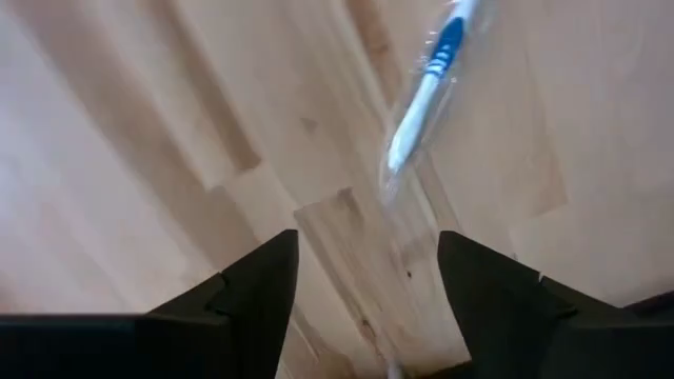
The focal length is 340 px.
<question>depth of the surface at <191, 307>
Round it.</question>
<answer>Around 6 centimeters</answer>
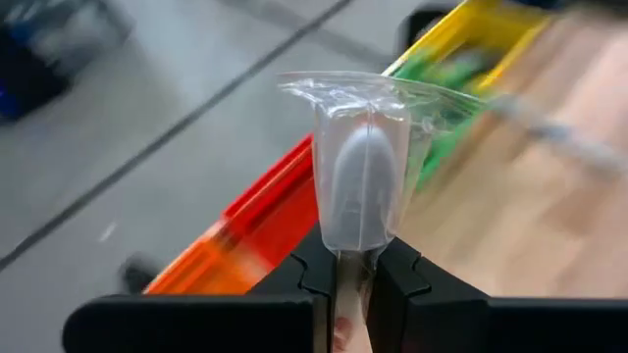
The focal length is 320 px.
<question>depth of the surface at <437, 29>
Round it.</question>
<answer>Around 44 centimeters</answer>
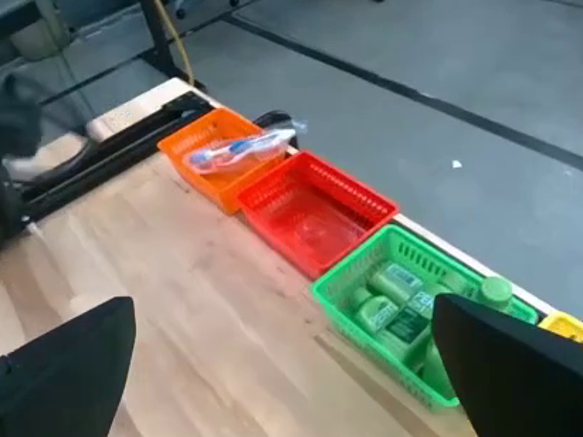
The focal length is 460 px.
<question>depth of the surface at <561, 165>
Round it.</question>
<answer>Around 178 centimeters</answer>
